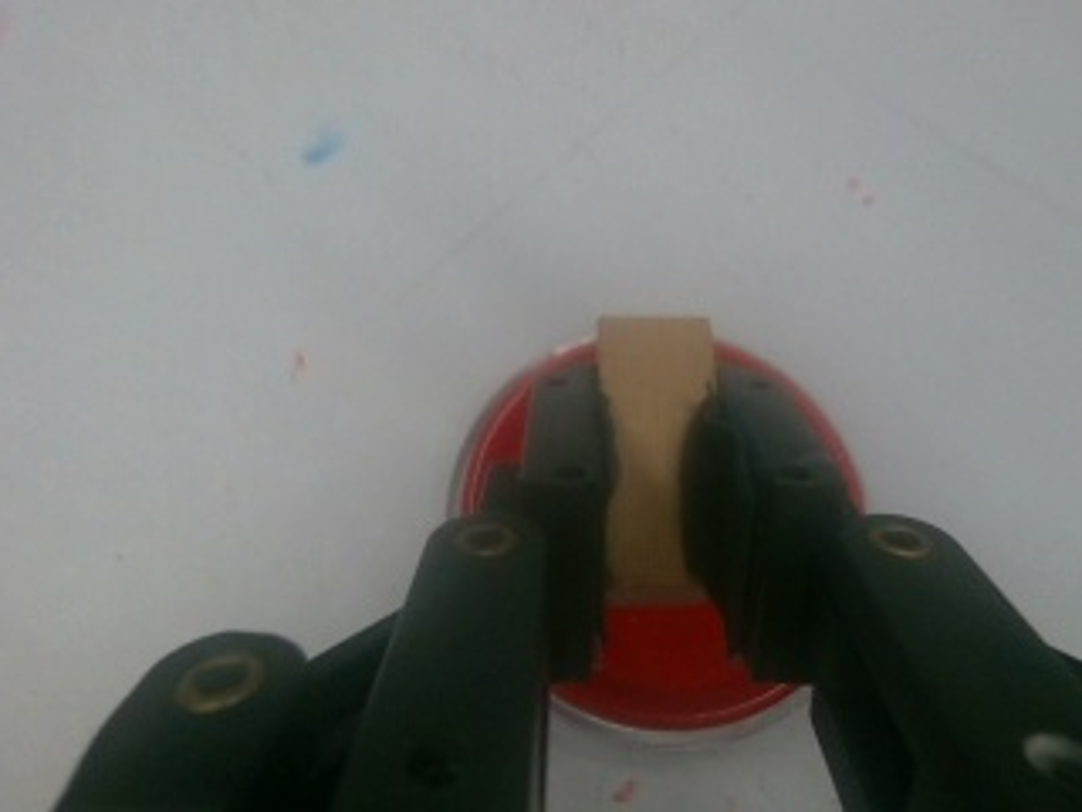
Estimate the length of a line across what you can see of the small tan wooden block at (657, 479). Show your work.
Physical size ≈ 3.7 cm
Edge pixels: (657, 319), (657, 600)
Size in pixels = 600 - 319 = 281 px
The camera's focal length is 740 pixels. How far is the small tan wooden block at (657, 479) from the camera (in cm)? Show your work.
Depth = focal length × physical size / size in pixels = 740 × 3.7 / 281 = 9.7 cm
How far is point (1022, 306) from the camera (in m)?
0.182
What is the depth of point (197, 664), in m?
0.060
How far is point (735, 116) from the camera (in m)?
0.200
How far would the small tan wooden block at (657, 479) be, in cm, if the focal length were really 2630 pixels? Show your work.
Depth = focal length × physical size / size in pixels = 2630 × 3.7 / 281 = 34.6 cm
